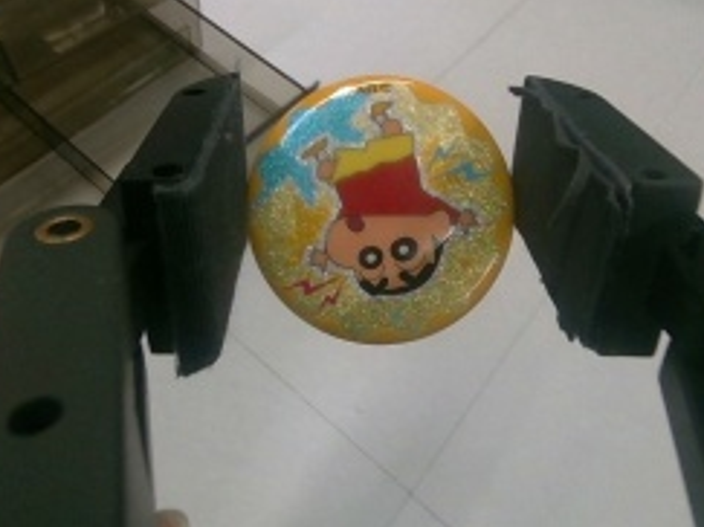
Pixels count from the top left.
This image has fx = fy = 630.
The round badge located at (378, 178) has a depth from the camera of 9.4 centimetres.
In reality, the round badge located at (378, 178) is 4.0 centimetres wide.
